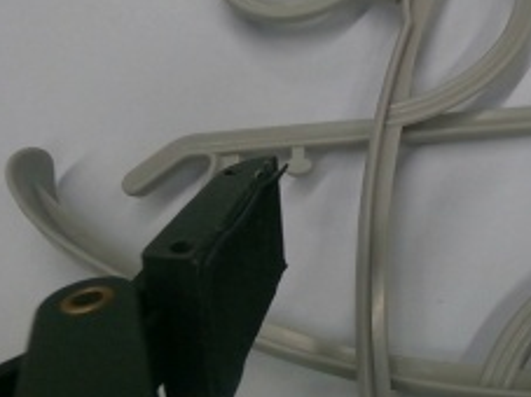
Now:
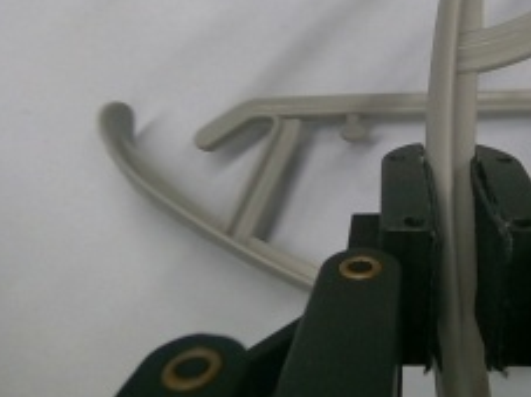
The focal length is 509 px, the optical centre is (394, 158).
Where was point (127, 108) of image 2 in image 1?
[43, 154]
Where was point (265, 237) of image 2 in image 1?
hidden
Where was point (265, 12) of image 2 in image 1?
[197, 38]
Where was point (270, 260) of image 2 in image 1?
hidden
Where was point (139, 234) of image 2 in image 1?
hidden
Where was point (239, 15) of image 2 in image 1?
[169, 42]
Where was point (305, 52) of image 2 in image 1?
[243, 80]
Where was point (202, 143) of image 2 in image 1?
[130, 189]
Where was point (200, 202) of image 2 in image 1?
[131, 254]
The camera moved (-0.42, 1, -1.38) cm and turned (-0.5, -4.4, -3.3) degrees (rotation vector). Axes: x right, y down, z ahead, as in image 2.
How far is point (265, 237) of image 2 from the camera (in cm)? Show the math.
Same point in image 1: hidden, so can't triangulate
Estimated depth ≈ 18.6 cm
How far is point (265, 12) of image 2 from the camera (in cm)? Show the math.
Same point in image 1: (197, 38)
Lens distortion: small
With the camera's turn undone = (197, 38) rotated by (0.5, 4.4, 3.3) degrees = (247, 27)
Disparity in x = 247 − 265 = -18 px
Pixels from centre = 247 − 394 = -147 px
Depth = (focal length × move right − pixels from centre × move ahead) ÷ disparity = (509 × (-0.42) − (-147) × (-1.38)) ÷ (-18) = (-213.78 − 202.86) ÷ (-18) = -416.64 ÷ (-18) = 23.1 cm
